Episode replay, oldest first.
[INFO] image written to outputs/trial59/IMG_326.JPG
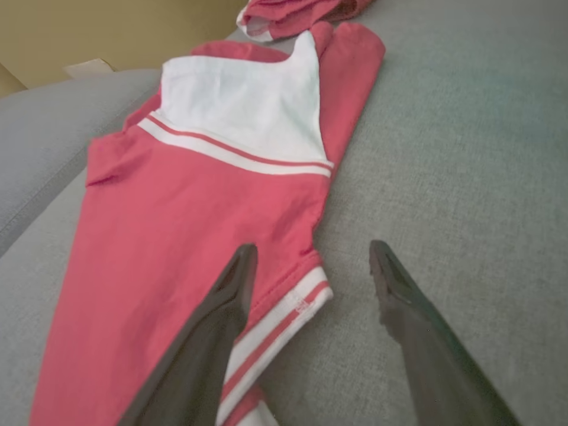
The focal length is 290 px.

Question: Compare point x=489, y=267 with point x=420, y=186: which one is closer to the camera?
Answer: point x=489, y=267

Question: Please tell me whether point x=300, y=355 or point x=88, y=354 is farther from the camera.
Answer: point x=88, y=354

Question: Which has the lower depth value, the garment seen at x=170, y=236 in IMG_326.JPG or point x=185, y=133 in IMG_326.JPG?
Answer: the garment seen at x=170, y=236 in IMG_326.JPG

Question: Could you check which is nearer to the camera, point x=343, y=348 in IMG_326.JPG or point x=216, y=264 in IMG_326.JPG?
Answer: point x=343, y=348 in IMG_326.JPG

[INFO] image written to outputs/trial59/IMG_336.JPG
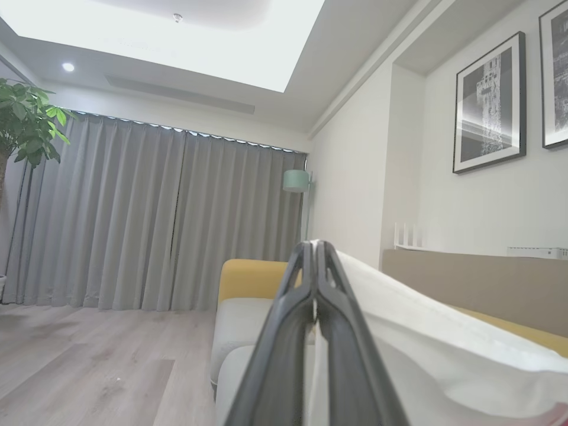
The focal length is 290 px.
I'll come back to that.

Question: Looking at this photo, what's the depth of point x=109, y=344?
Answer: 85.7 in

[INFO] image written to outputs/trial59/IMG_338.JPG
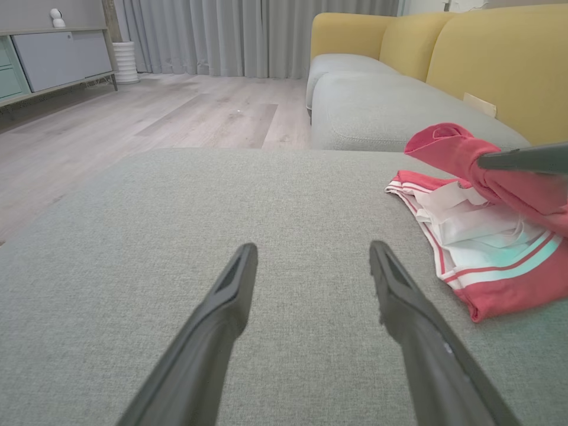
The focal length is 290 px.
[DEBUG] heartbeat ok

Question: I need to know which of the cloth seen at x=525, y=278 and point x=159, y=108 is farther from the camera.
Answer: point x=159, y=108

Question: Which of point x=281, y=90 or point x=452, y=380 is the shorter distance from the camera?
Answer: point x=452, y=380

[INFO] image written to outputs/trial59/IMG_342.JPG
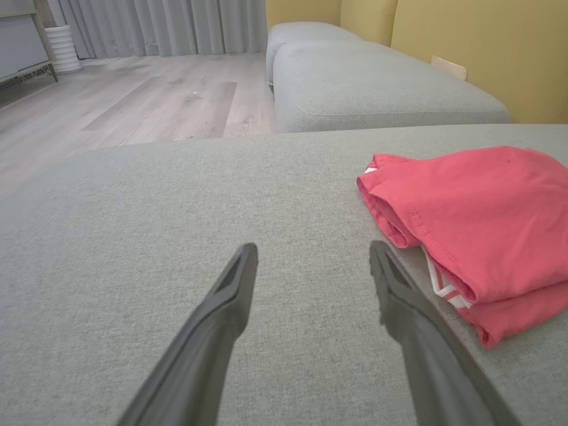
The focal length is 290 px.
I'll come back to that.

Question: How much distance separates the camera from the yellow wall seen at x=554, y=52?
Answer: 22.6 in

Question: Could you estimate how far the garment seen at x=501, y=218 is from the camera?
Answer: 7.9 in

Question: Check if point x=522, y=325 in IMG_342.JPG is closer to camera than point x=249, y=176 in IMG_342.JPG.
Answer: yes

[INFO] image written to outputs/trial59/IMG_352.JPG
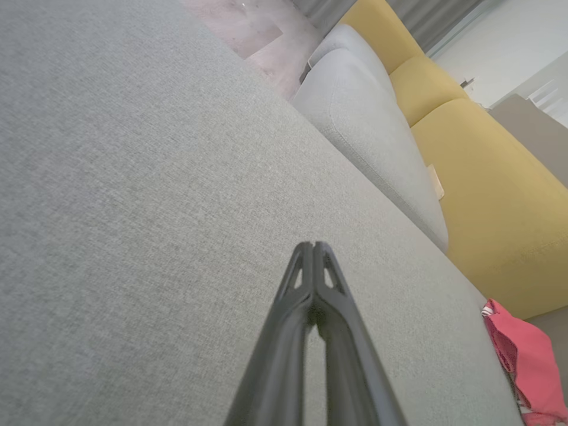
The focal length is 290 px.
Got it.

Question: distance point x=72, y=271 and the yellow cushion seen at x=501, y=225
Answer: 37.7 in

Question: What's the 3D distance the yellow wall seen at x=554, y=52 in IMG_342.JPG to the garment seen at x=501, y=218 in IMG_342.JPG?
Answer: 26.7 in

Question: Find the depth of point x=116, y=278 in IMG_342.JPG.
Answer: 8.6 in

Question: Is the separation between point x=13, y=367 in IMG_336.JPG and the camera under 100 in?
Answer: yes

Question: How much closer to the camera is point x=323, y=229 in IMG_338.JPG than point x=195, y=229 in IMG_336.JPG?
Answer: 125.7 in

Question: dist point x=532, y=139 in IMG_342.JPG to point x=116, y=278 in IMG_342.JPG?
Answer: 20.7 in

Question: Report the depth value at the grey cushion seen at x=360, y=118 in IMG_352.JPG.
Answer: 29.3 in

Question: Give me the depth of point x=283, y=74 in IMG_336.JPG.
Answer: 105.2 in

